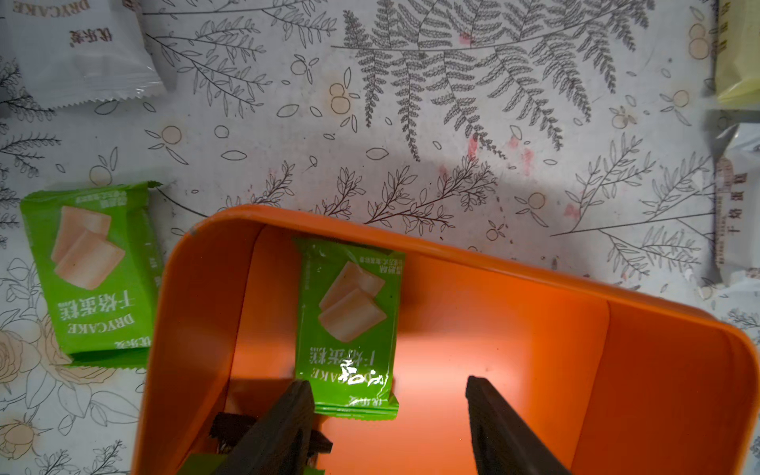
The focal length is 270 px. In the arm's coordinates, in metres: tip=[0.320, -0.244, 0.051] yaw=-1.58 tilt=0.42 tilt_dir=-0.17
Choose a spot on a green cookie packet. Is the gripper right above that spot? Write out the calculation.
Green cookie packet: at (349, 324)
Spot straight below the gripper: (380, 362)
Offset right in the image ≈ -0.013 m
Offset up in the image ≈ 0.016 m
Image right, in the arm's axes = (cos(yaw), sin(yaw)) = (cos(-1.58), sin(-1.58)) = (-0.009, -1.000)
Image up, in the arm's axes = (-sin(yaw), cos(yaw)) = (1.000, -0.009)
Move = offset right · image right + offset up · image up = -0.013 · (-0.009, -1.000) + 0.016 · (1.000, -0.009) = (0.016, 0.013) m
Goal = tip + move = (0.320, -0.244) + (0.016, 0.013) = (0.336, -0.231) m
Length of the move = √(0.016² + 0.013²) = 0.021 m
Lined up (within 0.02 m)? 0.021 ≥ 0.02, so no
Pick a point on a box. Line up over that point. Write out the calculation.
Box: at (514, 329)
Spot straight below the gripper: (380, 362)
Offset right in the image ≈ 0.070 m
Offset up in the image ≈ 0.004 m
Image right, in the arm's axes = (cos(yaw), sin(yaw)) = (cos(-1.58), sin(-1.58)) = (-0.009, -1.000)
Image up, in the arm's axes = (-sin(yaw), cos(yaw)) = (1.000, -0.009)
Move = offset right · image right + offset up · image up = 0.070 · (-0.009, -1.000) + 0.004 · (1.000, -0.009) = (0.003, -0.070) m
Goal = tip + move = (0.320, -0.244) + (0.003, -0.070) = (0.323, -0.314) m
Length of the move = √(0.003² + (-0.070)²) = 0.070 m
Already lined up (within 0.02 m)? 0.070 ≥ 0.02, so no
